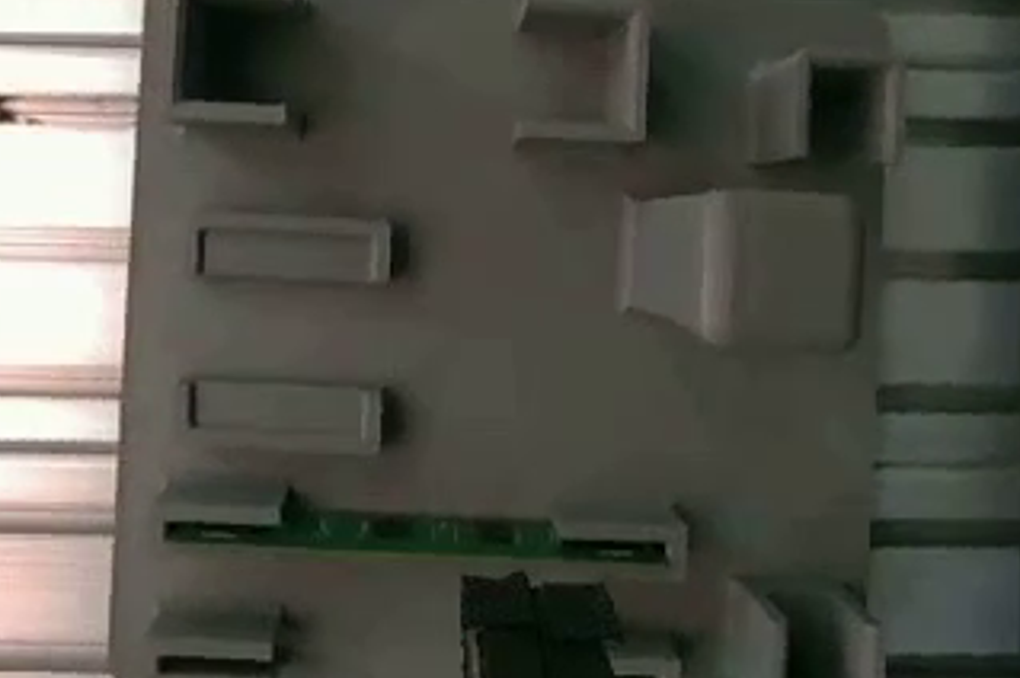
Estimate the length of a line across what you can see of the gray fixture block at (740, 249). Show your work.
Actual span ≈ 2.8 cm
Opposite edges: (737, 347), (742, 190)
Span in pixels = √((742 - 737)² + (347 - 190)²) = 157 px
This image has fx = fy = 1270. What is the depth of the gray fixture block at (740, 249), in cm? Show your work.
Distance = focal length · actual span / span in pixels = 1270 · 2.8 / 157 = 22.6 cm
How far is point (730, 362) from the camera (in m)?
0.367
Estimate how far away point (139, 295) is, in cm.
36.1
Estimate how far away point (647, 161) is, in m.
0.367
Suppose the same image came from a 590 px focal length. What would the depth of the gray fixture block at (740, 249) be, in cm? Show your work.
Distance = focal length · actual span / span in pixels = 590 · 2.8 / 157 = 10.5 cm
